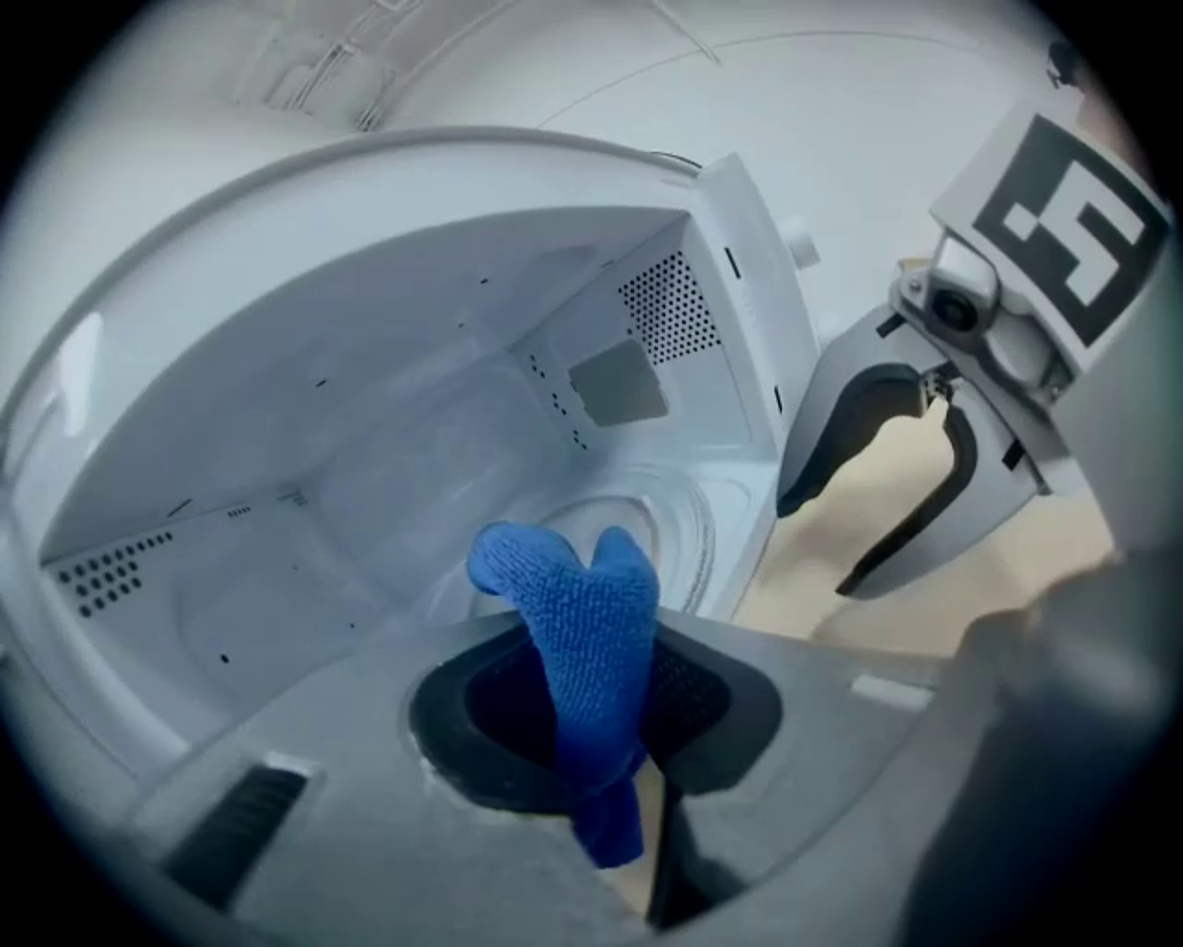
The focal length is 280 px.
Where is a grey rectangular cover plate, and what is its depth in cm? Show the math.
Pixel: (618, 383)
Edge pixels: (600, 354), (633, 420)
Apparent span = √((633 − 600)² + (420 − 354)²) = 74 px
Actual span ≈ 6.9 cm
Depth = focal length × actual span / apparent span = 280 × 6.9 / 74 = 26.1 cm
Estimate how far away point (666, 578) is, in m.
0.16
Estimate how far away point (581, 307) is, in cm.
22.2
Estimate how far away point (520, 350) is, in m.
0.31
